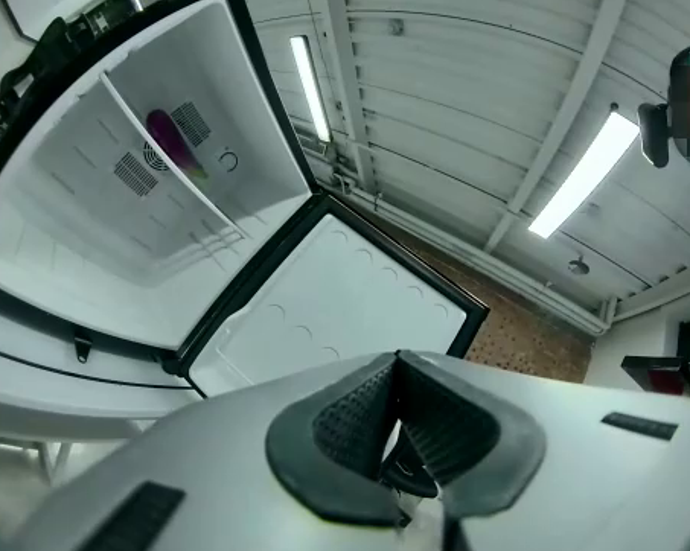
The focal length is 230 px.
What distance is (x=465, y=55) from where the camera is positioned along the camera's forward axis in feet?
3.507

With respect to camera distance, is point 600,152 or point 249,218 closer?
point 249,218

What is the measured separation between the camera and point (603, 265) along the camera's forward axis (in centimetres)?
152.8

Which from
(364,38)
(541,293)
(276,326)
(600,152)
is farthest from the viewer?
(541,293)

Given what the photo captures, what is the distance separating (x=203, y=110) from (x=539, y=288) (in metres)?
3.265

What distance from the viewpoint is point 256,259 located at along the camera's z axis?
0.450 meters

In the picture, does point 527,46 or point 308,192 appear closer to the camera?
point 308,192

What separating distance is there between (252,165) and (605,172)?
72.00 inches

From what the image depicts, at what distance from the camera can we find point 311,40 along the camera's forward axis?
1771mm

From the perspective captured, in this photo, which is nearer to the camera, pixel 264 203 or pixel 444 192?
pixel 264 203

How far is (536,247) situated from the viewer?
2084mm

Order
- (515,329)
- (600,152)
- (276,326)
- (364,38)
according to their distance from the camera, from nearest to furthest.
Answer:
(276,326), (600,152), (364,38), (515,329)

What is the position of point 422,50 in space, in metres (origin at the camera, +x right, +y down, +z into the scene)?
(0.522, -1.770, 1.250)

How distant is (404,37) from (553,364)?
4.053 metres

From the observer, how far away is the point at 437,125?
177.8 centimetres

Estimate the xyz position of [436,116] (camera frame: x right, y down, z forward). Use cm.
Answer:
(79.2, -147.1, 170.9)

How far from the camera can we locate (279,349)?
0.410 m

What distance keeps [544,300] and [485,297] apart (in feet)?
2.607

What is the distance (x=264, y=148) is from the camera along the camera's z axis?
41.9 centimetres

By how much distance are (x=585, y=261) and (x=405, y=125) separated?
2.522 meters

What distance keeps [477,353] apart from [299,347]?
110.32 inches

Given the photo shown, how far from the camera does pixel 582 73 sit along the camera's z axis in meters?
0.570

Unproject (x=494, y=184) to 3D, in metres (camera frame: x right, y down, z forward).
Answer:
(1.469, -0.894, 1.875)
